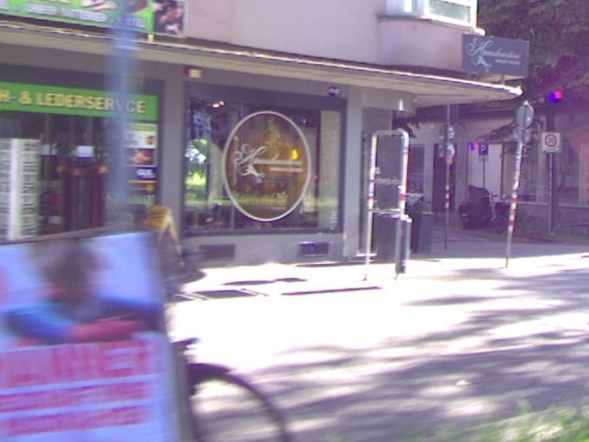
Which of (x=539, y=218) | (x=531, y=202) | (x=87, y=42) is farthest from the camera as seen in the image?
(x=531, y=202)

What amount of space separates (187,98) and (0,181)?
9.83 feet

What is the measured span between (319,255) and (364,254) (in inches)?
39.1

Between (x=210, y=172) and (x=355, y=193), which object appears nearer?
(x=355, y=193)

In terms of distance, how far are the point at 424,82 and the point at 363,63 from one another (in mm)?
1991

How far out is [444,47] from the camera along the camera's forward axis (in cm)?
1566

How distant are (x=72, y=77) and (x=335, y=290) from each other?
455cm

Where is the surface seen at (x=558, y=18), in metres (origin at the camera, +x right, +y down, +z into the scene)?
(8.70, -6.42, 28.41)

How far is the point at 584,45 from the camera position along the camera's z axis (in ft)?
80.9

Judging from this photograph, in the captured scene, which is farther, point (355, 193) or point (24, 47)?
point (355, 193)

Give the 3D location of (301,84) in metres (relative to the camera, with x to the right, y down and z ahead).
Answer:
(0.16, -2.17, 14.66)

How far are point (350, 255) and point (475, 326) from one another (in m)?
6.28

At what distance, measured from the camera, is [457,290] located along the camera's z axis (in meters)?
12.0

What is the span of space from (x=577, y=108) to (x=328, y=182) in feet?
57.2

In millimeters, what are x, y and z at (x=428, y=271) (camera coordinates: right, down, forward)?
(2141, 765, 13954)

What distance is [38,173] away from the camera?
11.8 metres

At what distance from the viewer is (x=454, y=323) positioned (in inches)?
374

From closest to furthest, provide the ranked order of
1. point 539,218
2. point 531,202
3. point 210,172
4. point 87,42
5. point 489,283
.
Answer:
point 87,42
point 489,283
point 210,172
point 539,218
point 531,202

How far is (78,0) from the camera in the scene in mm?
11696

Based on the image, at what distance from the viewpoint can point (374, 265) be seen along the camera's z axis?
1445 cm

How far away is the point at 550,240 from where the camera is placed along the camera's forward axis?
22483 mm

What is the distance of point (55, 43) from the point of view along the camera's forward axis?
12217 millimetres

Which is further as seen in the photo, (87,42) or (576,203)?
(576,203)
